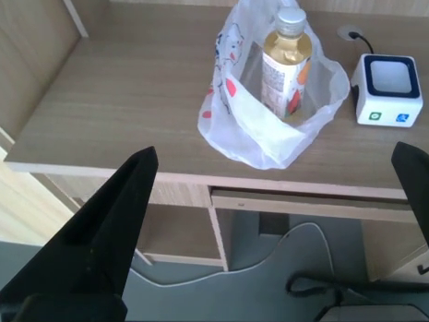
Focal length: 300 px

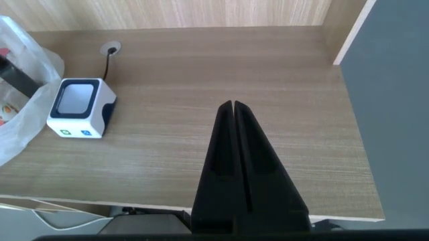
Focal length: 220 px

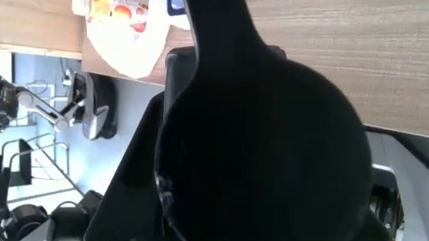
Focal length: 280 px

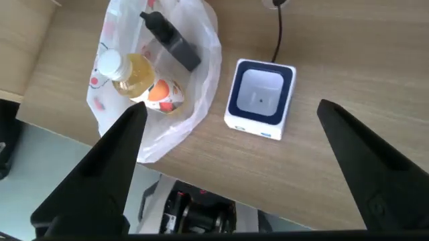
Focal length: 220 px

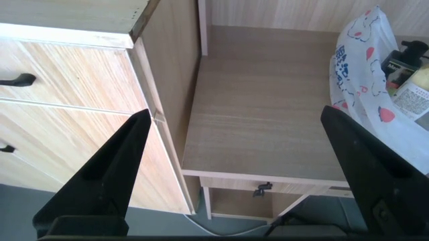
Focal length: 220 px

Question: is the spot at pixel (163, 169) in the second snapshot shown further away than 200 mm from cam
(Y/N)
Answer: Y

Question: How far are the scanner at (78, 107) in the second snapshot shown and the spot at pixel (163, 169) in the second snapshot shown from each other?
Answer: 206 mm

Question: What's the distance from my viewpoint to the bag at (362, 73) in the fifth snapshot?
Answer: 427 mm

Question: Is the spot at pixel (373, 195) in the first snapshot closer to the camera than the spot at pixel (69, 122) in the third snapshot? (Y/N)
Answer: Y

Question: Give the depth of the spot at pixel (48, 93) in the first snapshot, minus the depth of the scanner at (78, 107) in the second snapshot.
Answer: 168 mm

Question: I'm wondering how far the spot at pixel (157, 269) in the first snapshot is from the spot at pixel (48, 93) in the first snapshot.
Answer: 711 mm

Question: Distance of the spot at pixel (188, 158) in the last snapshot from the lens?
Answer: 431 mm

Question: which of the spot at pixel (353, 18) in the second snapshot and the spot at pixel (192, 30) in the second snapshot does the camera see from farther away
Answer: the spot at pixel (192, 30) in the second snapshot

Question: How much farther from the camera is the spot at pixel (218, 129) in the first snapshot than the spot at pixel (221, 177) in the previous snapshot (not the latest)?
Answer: 72 mm

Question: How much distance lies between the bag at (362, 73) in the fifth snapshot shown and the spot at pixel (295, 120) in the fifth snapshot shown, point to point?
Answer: 156 mm

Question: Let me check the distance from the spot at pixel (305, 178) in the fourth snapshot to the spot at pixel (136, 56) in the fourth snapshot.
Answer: 316 mm

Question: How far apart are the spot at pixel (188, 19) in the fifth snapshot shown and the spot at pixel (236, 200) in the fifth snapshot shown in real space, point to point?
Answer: 768 mm

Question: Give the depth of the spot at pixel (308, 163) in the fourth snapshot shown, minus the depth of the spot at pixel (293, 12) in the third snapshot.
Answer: -61 mm

